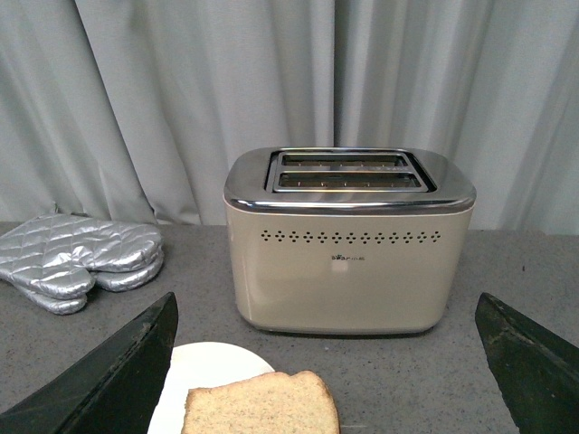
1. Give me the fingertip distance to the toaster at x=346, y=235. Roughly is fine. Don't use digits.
twenty-three centimetres
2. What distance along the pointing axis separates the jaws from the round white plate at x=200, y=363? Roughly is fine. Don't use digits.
eighteen centimetres
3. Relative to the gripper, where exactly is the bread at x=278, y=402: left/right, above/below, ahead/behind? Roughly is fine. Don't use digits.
two centimetres left, twenty-three centimetres down, twelve centimetres forward
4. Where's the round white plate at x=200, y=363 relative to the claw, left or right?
left
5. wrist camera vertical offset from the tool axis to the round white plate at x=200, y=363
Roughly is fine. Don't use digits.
twenty-five centimetres down
